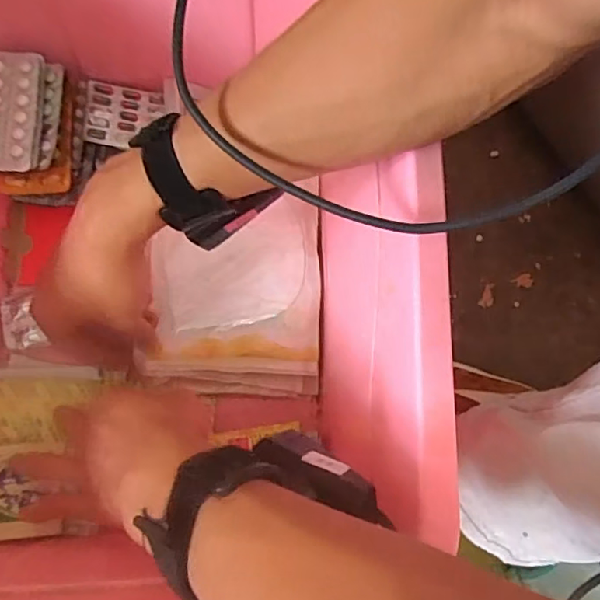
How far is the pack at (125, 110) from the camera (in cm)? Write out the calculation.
Opposite edges: (83, 112), (168, 112)
Physical size ≈ 7.4 cm
Size in pixels = 168 - 83 = 85 px
Focal length ≈ 570 px
Distance = focal length × physical size / size in pixels = 570 × 7.4 / 85 = 49.6 cm
